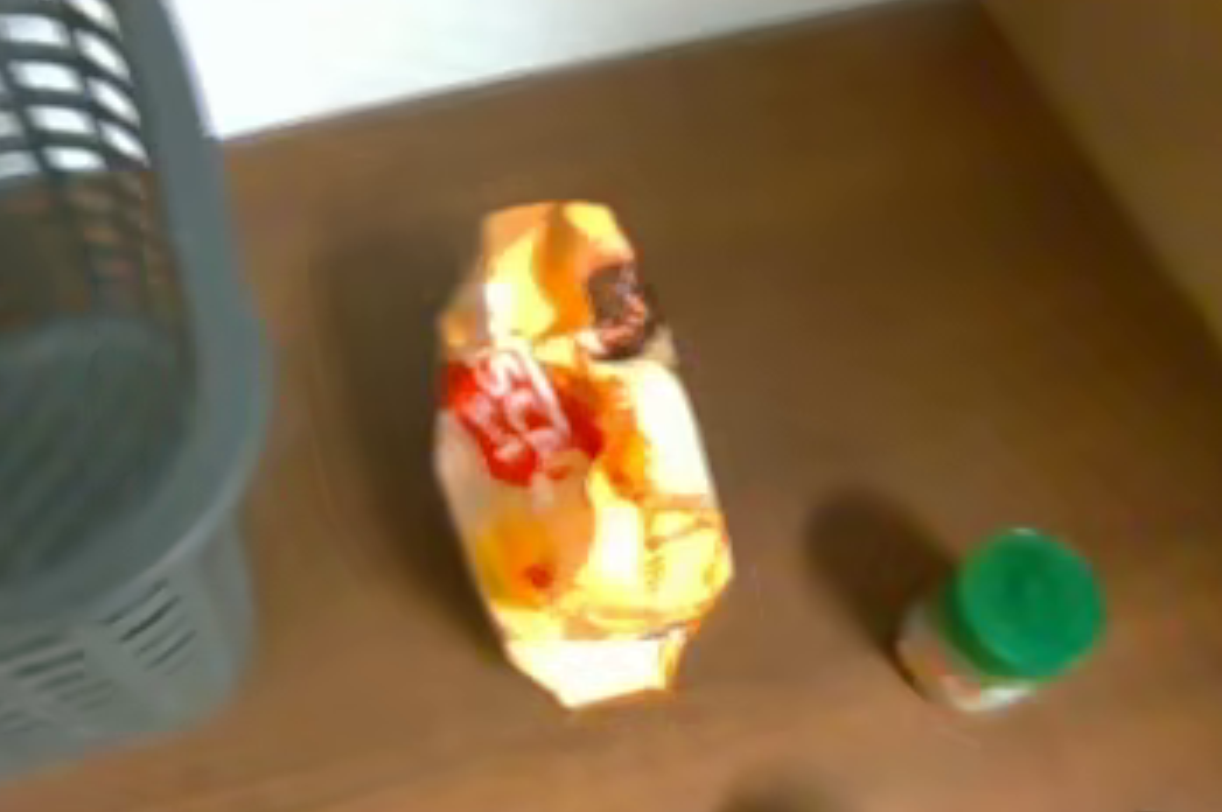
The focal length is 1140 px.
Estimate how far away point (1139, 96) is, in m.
0.666
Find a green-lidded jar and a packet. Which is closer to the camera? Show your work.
Green-lidded jar: at (1003, 628), depth ≈ 49.2 cm
Packet: at (575, 477), depth ≈ 43.6 cm
Compare the depths: 43.6 < 49.2
Closer: packet
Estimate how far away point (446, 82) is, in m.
0.713
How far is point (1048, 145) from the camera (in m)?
0.723
